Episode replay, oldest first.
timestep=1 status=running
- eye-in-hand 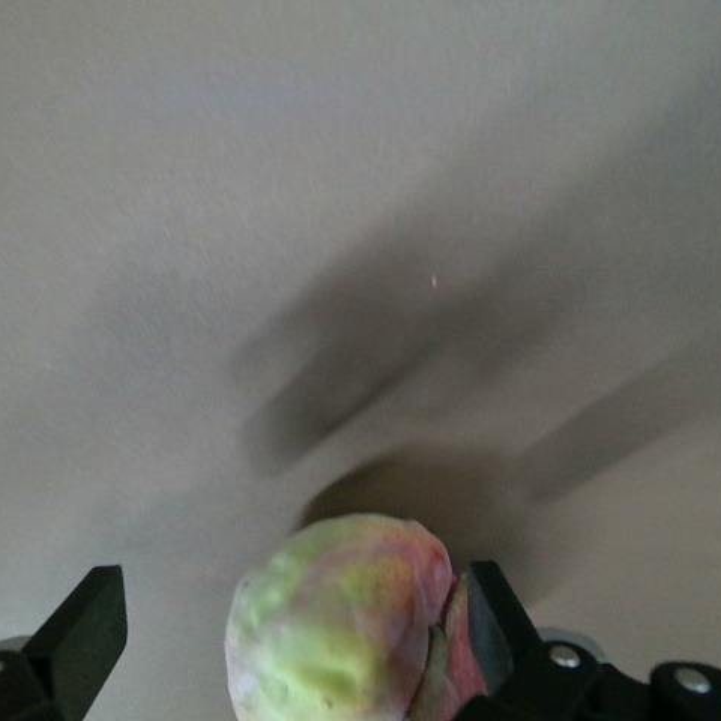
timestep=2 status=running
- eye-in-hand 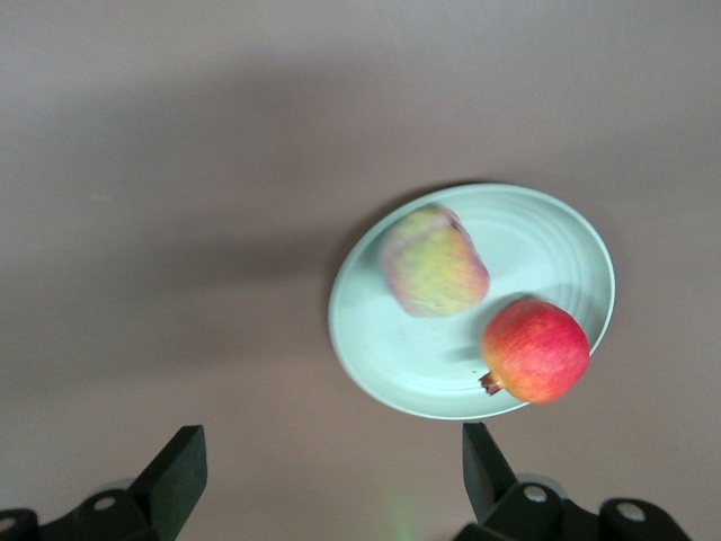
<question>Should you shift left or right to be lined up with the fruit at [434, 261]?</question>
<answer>right</answer>
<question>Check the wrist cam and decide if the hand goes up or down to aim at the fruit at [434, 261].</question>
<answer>up</answer>
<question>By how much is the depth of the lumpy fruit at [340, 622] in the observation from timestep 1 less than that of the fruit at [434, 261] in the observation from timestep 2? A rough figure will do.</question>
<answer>130 mm</answer>
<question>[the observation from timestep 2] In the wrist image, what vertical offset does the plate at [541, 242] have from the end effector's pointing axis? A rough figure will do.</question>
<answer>up by 62 mm</answer>
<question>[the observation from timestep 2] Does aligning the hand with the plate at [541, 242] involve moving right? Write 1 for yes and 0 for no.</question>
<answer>1</answer>
